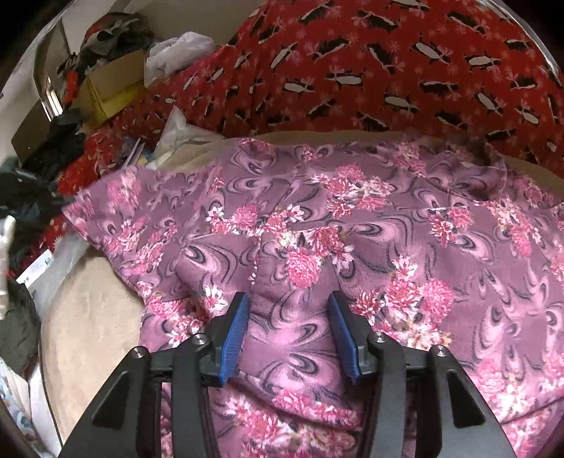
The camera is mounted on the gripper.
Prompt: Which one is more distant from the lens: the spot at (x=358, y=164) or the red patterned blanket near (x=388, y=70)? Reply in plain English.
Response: It would be the red patterned blanket near (x=388, y=70).

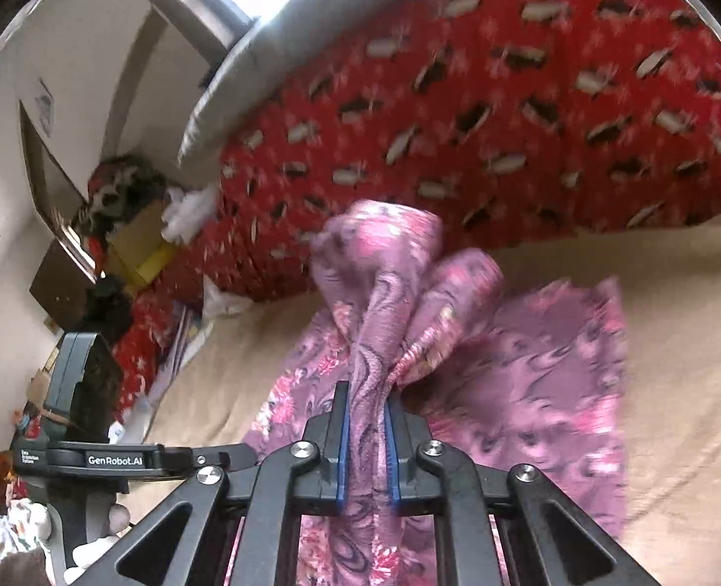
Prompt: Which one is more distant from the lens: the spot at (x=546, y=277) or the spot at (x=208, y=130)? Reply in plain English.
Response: It would be the spot at (x=208, y=130).

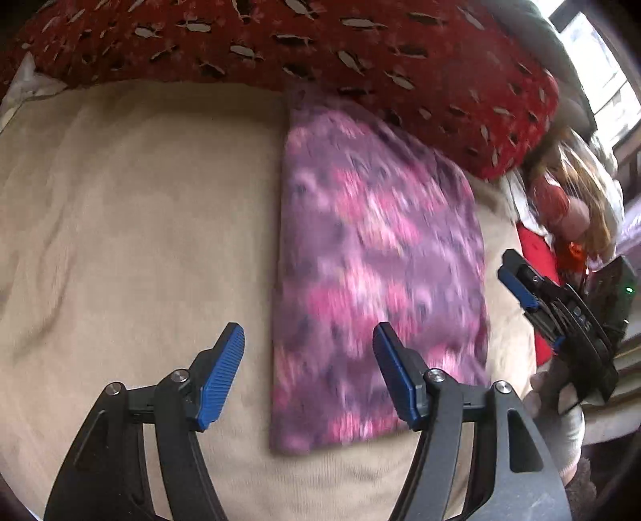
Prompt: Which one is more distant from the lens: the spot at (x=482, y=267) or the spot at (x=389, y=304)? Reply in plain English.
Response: It would be the spot at (x=482, y=267).

